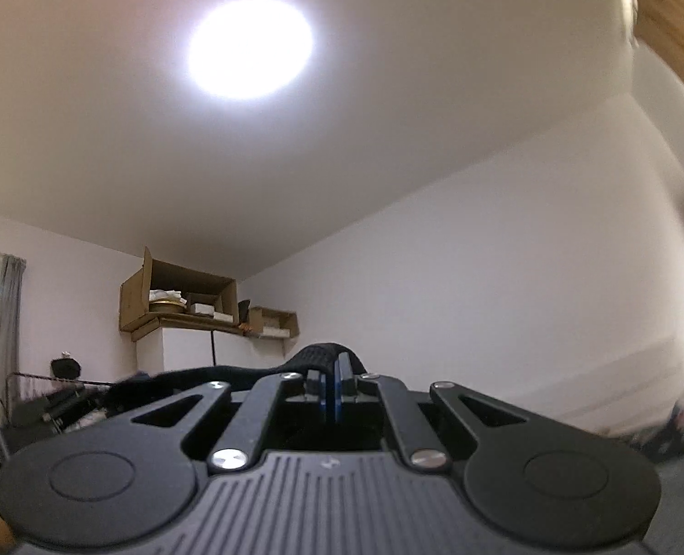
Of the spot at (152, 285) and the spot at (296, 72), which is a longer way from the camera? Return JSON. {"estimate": "spot at (152, 285)"}
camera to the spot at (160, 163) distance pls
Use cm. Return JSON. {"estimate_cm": 174}
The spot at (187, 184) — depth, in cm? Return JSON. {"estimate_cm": 196}
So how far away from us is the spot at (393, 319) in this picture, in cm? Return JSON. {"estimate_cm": 240}
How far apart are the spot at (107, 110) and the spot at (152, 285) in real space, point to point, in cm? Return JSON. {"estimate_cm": 128}
